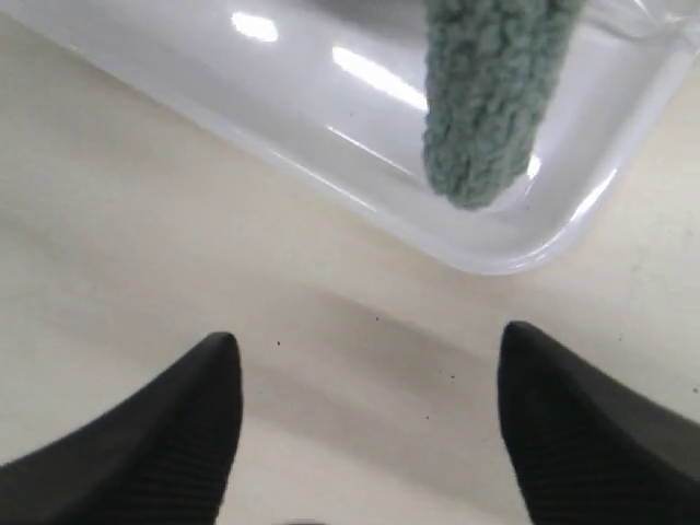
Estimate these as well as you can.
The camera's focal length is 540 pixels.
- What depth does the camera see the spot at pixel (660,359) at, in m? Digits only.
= 0.186
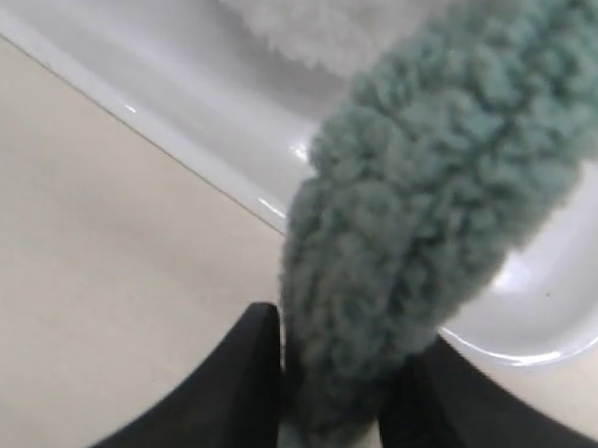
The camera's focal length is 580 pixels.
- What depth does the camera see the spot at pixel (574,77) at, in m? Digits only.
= 0.074
